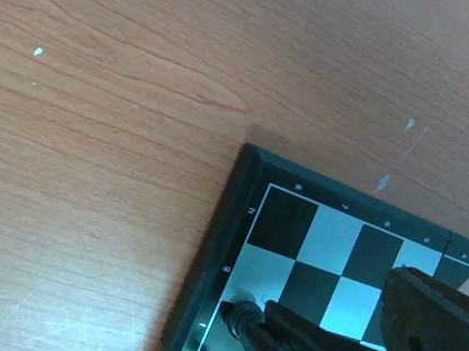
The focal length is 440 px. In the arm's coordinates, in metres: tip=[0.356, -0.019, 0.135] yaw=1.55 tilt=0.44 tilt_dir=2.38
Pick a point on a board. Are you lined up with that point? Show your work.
Board: pixel (297, 240)
Going straight down, the gripper lands at: (105, 180)
Error right in the picture ≈ 0.097 m
Error up in the picture ≈ -0.035 m
Picture right, in the arm's axes = (cos(yaw), sin(yaw)) = (cos(1.55), sin(1.55)) = (0.021, 1.000)
Picture up, in the arm's axes = (-sin(yaw), cos(yaw)) = (-1.000, 0.021)
Move = error right * picture right + error up * picture up = 0.097 * (0.021, 1.000) + (-0.035) * (-1.000, 0.021) = (0.037, 0.096) m
New position = tip + move = (0.356, -0.019) + (0.037, 0.096) = (0.393, 0.077) m
Distance to move = sqrt(0.037^2 + 0.096^2) = 0.103 m
Lined up (within 0.02 m)? 0.103 >= 0.02, so no
